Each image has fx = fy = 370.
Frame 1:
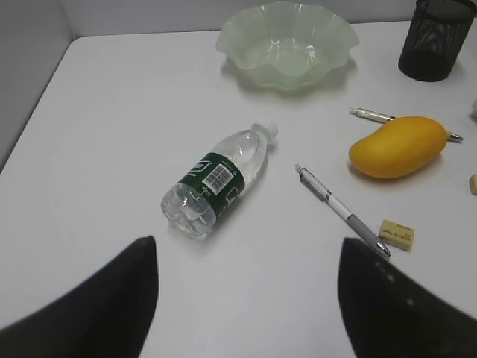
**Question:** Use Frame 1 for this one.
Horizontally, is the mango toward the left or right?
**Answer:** right

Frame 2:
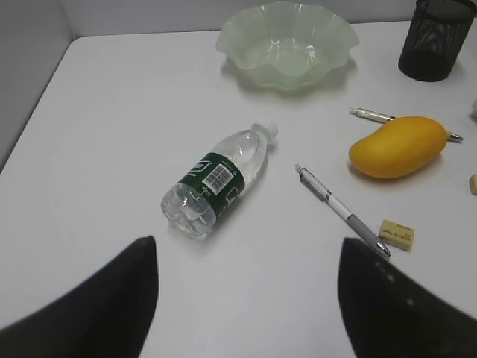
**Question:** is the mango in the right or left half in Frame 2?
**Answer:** right

